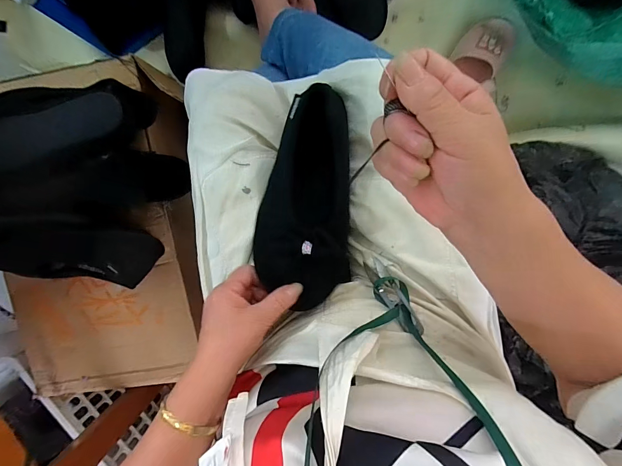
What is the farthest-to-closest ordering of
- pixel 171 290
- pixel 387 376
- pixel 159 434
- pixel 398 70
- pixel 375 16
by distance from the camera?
1. pixel 375 16
2. pixel 171 290
3. pixel 159 434
4. pixel 387 376
5. pixel 398 70

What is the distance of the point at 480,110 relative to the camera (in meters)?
0.196

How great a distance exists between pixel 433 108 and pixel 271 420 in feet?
0.749

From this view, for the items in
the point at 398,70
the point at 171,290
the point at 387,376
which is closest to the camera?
the point at 398,70

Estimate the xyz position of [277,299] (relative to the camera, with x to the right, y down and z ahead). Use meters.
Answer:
(-0.035, 0.068, 0.333)

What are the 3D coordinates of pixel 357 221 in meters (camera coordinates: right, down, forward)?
(0.055, -0.014, 0.395)

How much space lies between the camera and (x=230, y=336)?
313 millimetres

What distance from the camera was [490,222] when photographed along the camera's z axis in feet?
0.689

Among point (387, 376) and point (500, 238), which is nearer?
point (500, 238)

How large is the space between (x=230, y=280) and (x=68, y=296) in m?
0.400

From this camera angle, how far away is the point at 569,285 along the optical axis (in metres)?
0.234

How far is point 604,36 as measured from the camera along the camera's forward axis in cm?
64.0

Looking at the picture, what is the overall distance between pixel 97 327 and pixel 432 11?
0.944m

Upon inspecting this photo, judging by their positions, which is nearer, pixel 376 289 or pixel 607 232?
pixel 376 289

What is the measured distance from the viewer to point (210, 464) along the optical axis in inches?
7.94

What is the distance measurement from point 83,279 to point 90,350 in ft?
0.425

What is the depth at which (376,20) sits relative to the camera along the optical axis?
708mm

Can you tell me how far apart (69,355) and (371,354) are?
0.565 metres

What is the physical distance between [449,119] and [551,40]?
59.0cm

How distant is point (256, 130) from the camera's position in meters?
0.400

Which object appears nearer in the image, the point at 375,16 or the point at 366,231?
the point at 366,231

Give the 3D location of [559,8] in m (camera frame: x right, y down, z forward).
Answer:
(0.526, -0.475, 0.699)

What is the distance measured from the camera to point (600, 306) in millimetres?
233
